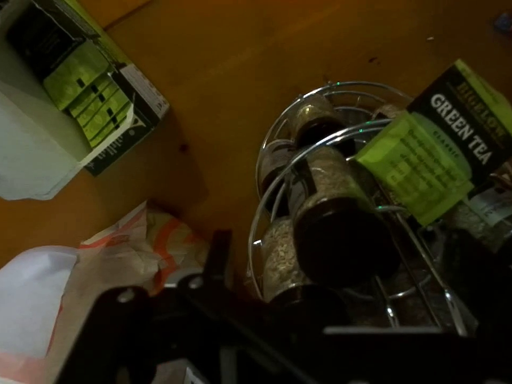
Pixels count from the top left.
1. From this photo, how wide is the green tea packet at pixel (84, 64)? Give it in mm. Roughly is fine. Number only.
29
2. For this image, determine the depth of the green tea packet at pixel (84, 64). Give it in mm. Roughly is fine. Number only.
328
